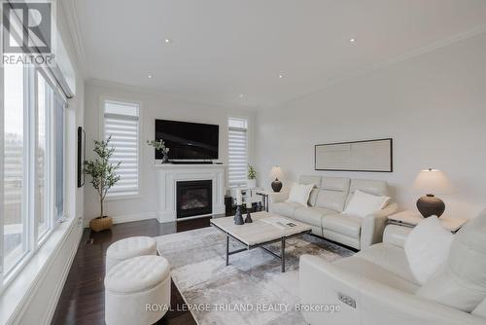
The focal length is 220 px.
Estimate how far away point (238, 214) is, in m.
2.893
